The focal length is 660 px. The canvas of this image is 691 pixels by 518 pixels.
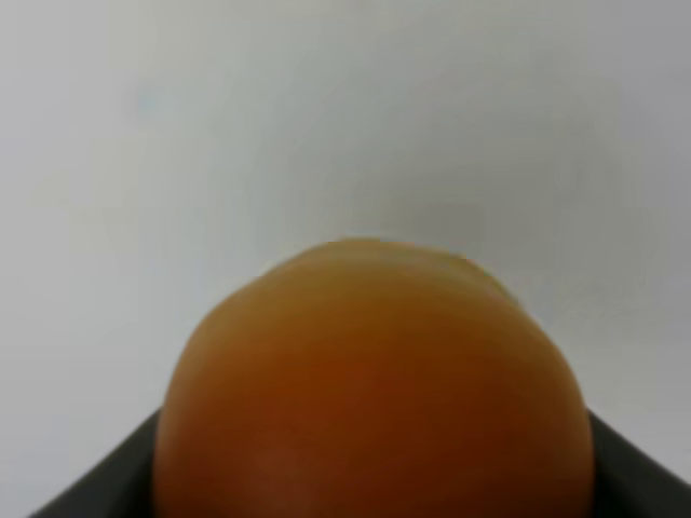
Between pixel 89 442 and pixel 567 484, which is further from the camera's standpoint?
pixel 89 442

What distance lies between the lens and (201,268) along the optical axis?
182mm

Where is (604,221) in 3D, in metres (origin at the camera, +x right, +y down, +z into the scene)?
(0.069, -0.010, 0.178)

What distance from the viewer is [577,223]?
0.585 feet

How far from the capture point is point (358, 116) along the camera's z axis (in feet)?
0.543

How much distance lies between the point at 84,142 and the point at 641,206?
0.478ft

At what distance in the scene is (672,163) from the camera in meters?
0.171

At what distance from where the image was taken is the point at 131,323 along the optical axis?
7.44 inches

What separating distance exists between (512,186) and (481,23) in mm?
42

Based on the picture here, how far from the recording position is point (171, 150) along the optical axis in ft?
0.554

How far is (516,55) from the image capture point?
15.9cm

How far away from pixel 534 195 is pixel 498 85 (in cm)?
3.1

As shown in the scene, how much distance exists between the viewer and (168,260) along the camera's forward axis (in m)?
0.181

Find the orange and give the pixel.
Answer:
(373,390)

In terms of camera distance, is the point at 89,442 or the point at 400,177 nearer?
the point at 400,177

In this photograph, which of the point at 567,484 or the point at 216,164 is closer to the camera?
the point at 567,484

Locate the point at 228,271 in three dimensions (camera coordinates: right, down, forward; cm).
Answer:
(-3.3, 0.3, 18.3)
